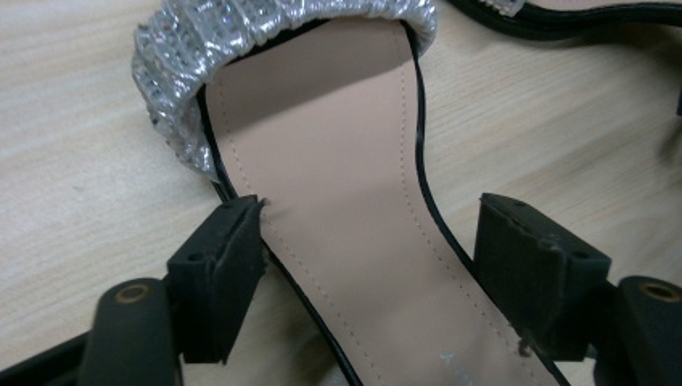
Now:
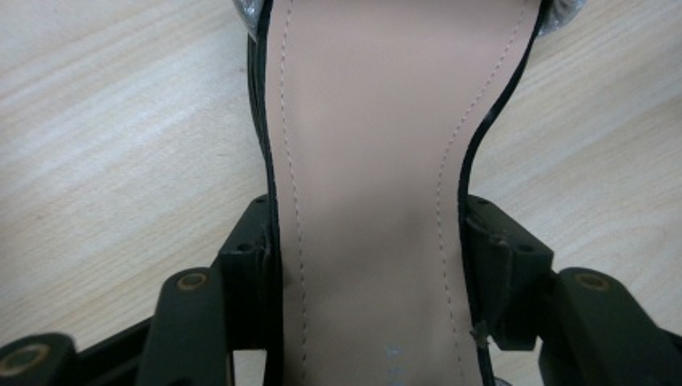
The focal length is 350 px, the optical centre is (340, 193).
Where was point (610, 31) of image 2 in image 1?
[482, 102]
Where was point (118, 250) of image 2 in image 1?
out of view
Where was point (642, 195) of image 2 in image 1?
hidden
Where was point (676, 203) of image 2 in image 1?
hidden
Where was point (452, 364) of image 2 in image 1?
moved
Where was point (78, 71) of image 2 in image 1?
out of view
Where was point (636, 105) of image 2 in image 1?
[511, 167]
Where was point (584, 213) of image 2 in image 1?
hidden
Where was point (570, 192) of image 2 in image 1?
hidden
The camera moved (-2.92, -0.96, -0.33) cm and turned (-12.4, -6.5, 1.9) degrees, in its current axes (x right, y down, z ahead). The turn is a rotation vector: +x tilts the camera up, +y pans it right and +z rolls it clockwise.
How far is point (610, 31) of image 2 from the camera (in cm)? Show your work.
Match in image 1: (482, 102)
Lens distortion: small
Without the rotation = (482, 102) rotated by (12.4, 6.5, -1.9) degrees = (542, 0)
Parallax in x = 542 − 610 = -68 px
Pixels from centre = 542 − 340 = 202 px
Depth = (focal length × move right − pixels from centre × move ahead) / parallax = (350 × (-2.92) − 202 × (-0.33)) / (-68) = (-1022 − (-66.66)) / (-68) = -955.34 / (-68) = 14.0 cm
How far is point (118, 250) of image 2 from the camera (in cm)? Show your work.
Match in image 1: out of view, so can't triangulate
Depth ≈ 12.3 cm
